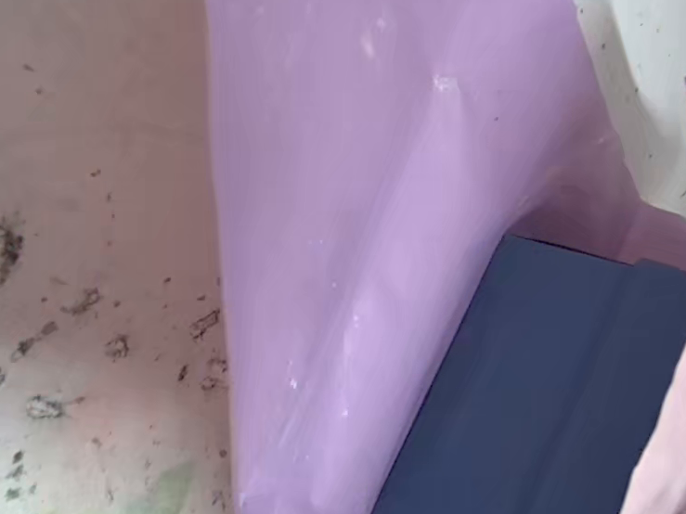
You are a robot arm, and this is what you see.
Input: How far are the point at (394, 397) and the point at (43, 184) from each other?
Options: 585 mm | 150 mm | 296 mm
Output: 150 mm
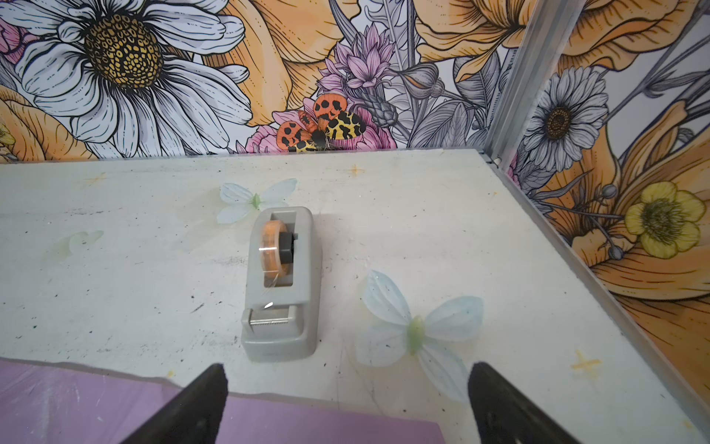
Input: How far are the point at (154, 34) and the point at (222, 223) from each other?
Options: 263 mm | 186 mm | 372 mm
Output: 263 mm
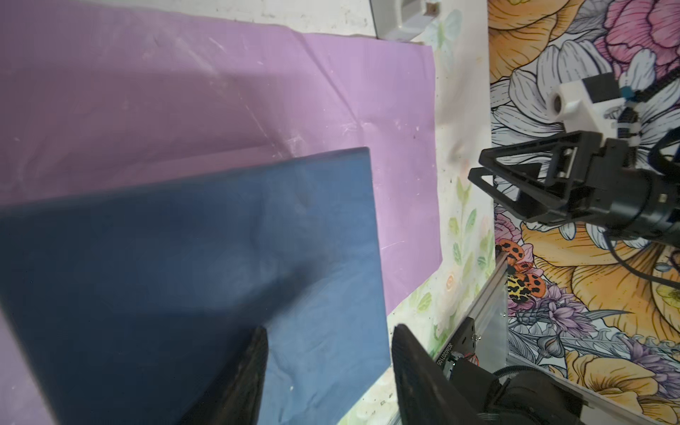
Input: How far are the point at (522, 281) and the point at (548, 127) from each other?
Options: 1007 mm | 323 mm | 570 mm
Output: 323 mm
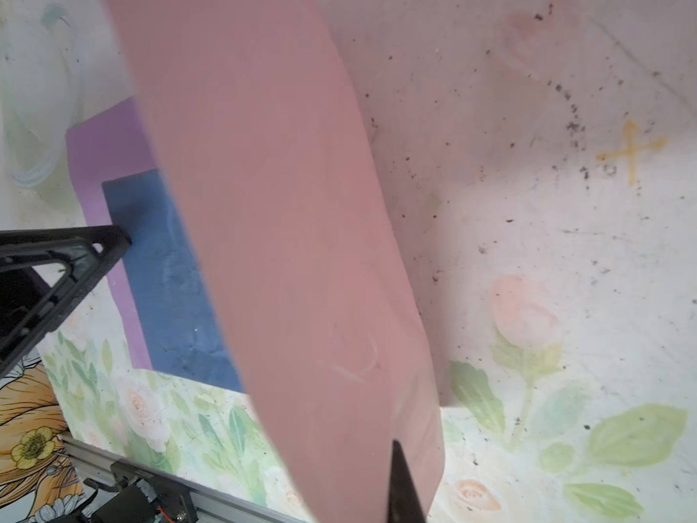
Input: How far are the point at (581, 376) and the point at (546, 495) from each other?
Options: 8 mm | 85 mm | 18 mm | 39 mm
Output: 85 mm
